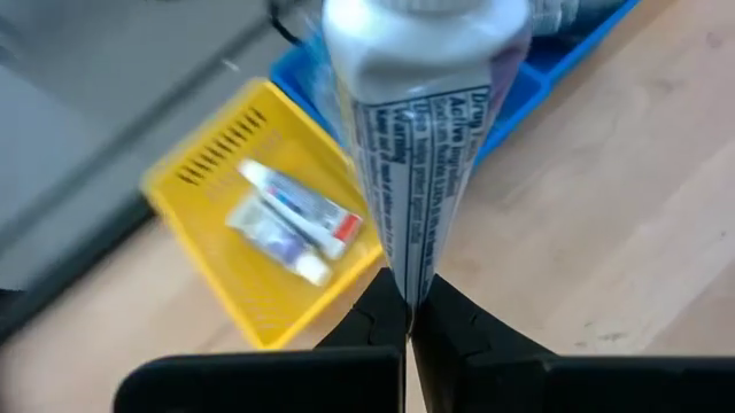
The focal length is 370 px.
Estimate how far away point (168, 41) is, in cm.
167.3
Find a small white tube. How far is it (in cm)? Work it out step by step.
Position in the image: (254, 218)
Endpoints: (270, 257), (294, 231)
Span in the image = sqrt((294 - 270)**2 + (257 - 231)**2) = 35 px
Physical span ~ 2.6 cm
Distance from the camera = focal length * physical span / span in the image = 370 * 2.6 / 35 = 27.5 cm
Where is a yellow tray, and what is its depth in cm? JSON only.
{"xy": [261, 130], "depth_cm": 28.3}
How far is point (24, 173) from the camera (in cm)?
159.1
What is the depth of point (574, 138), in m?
0.263
